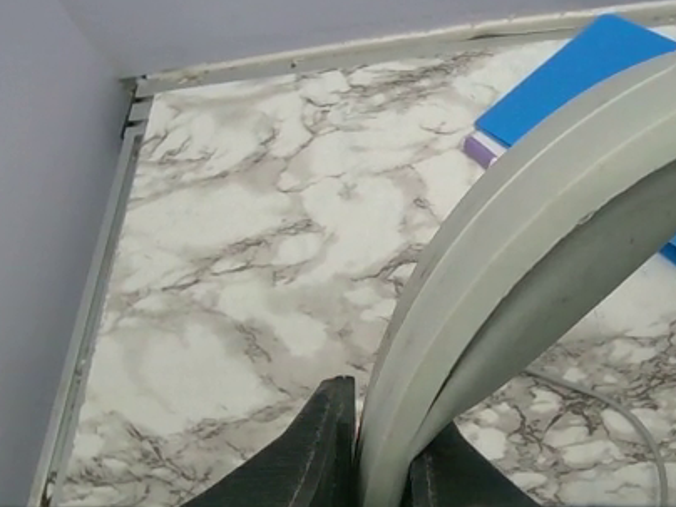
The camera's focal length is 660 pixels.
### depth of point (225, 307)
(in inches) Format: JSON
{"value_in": 19.7}

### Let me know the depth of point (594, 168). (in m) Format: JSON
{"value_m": 0.087}

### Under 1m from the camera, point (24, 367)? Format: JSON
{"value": true}

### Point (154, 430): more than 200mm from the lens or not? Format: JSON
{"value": true}

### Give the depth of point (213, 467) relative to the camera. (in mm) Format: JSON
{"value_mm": 436}

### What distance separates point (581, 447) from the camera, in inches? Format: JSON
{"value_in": 14.8}

